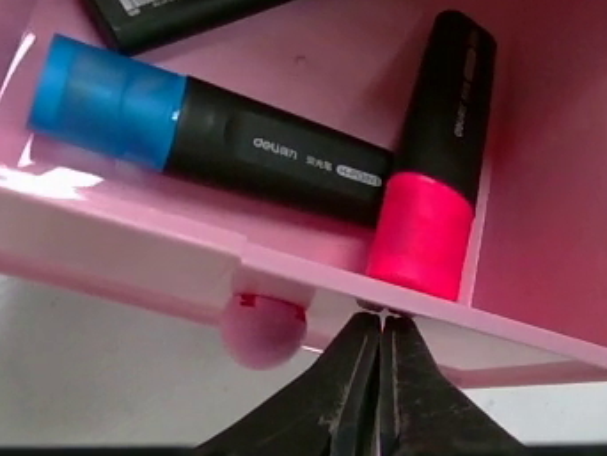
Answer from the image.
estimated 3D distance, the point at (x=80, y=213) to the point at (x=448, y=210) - 10.1 centimeters
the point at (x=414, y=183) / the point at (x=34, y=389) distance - 14.9 centimeters
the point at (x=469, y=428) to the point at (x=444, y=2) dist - 18.2 centimeters
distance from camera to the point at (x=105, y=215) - 12.1 centimeters
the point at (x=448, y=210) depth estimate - 18.7 centimeters
